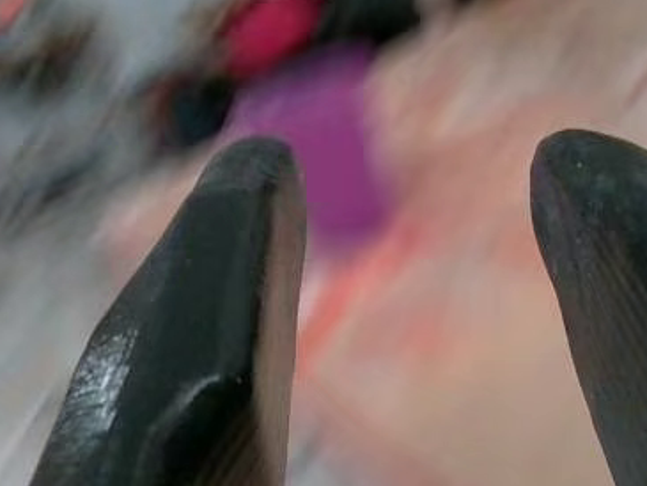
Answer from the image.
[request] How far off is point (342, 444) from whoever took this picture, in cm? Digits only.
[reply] 27.8
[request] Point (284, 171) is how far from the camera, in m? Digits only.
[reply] 0.084
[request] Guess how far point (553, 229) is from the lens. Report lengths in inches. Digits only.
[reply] 3.5
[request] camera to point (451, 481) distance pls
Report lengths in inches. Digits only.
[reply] 9.2
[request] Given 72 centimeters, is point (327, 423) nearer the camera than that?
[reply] yes
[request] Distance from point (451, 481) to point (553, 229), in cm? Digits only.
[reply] 16.6
